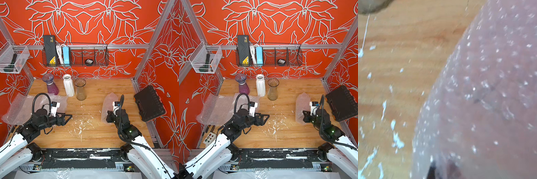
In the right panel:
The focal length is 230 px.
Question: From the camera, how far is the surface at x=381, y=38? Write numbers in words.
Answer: three hundred forty-eight millimetres

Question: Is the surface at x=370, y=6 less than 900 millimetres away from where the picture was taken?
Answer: yes

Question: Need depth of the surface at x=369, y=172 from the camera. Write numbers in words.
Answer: two hundred eighty-four millimetres

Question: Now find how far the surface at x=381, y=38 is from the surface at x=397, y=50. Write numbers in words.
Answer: thirty-eight millimetres

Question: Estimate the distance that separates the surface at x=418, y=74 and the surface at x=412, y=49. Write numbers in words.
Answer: thirty-nine millimetres

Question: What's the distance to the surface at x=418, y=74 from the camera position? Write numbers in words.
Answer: three hundred seven millimetres

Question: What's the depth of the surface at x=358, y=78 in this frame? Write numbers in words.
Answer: three hundred thirty-six millimetres

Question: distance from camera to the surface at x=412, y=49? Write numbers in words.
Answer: three hundred twenty-three millimetres

